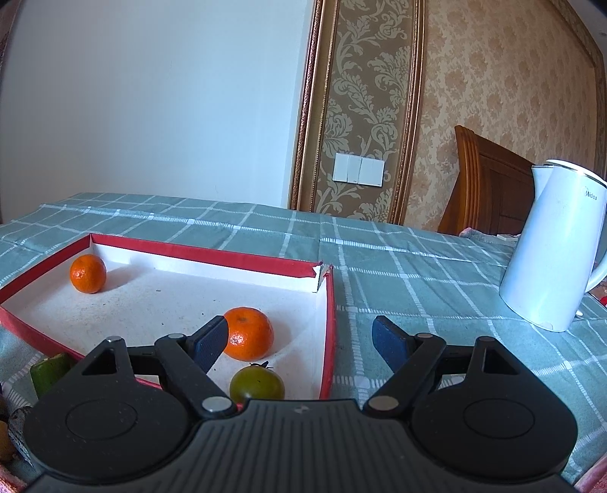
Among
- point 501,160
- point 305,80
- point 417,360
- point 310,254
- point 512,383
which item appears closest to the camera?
point 512,383

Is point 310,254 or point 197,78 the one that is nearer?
point 310,254

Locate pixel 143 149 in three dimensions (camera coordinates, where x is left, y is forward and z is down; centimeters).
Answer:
(50.9, 77.8, -33.5)

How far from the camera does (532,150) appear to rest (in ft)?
3.577

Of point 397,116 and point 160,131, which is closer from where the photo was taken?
point 160,131

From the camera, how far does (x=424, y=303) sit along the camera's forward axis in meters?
0.327

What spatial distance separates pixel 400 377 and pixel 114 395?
0.073 meters

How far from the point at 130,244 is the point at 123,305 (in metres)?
0.104

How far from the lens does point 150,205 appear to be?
570 millimetres

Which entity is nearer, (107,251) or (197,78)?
(107,251)

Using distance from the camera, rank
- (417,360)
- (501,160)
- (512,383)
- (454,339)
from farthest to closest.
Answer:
1. (501,160)
2. (454,339)
3. (417,360)
4. (512,383)

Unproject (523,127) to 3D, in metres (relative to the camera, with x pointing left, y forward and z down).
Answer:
(-1.160, 1.025, -0.653)

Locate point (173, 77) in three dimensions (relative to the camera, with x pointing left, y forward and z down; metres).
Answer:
(0.405, 0.710, -0.557)

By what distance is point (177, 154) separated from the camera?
812 mm

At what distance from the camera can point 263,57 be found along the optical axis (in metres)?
0.747

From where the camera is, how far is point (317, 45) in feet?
2.247

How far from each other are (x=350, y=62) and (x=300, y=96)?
20.7 centimetres

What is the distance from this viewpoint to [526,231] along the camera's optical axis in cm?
32.4

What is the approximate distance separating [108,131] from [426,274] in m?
0.993

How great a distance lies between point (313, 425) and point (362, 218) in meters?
0.929

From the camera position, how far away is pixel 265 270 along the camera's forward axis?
0.312 metres

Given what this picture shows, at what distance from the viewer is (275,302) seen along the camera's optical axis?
28.9 centimetres

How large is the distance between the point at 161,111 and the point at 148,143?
4.44 inches
